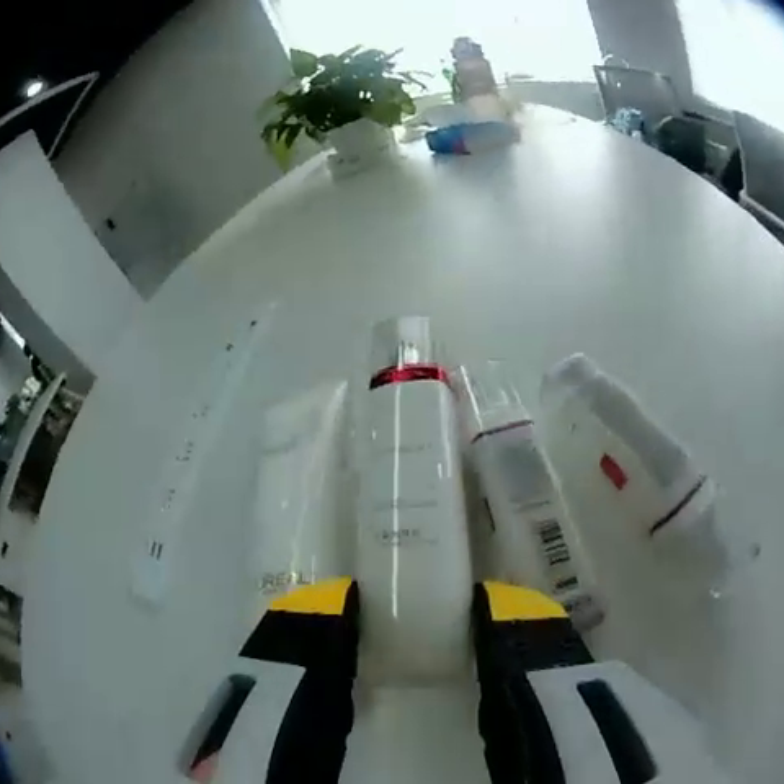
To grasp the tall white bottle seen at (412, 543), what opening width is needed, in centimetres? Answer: 3.4cm
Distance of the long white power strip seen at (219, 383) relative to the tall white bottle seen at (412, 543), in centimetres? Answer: 26.0cm
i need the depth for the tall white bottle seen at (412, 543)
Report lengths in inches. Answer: 4.0in
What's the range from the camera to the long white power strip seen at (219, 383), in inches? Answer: 10.8in
